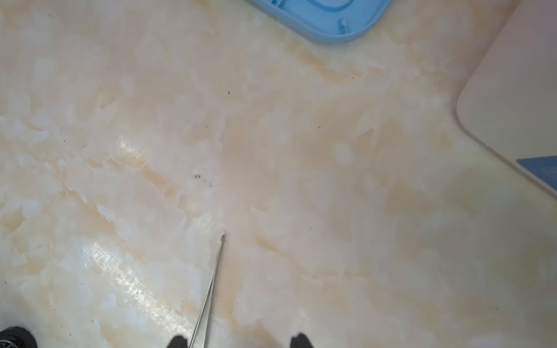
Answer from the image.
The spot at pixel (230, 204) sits 22.6 cm from the camera.
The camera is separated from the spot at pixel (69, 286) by 21.3 cm.
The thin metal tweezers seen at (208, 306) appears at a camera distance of 22.0 cm.
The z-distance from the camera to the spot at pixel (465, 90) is 23.5 cm.
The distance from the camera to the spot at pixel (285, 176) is 23.1 cm.
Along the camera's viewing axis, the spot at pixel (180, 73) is 23.2 cm out.
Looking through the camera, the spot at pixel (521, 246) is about 23.8 cm away.
